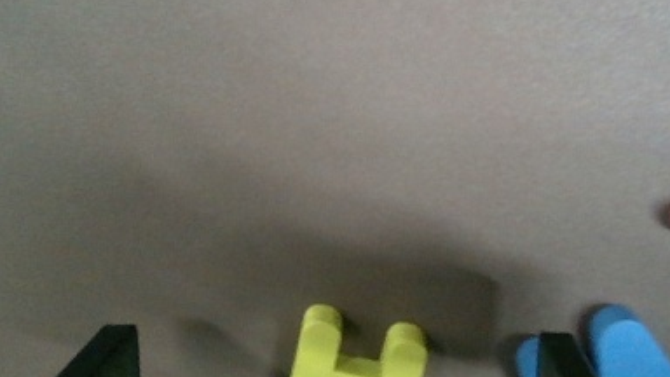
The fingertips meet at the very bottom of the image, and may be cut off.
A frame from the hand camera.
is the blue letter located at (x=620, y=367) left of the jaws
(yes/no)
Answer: No
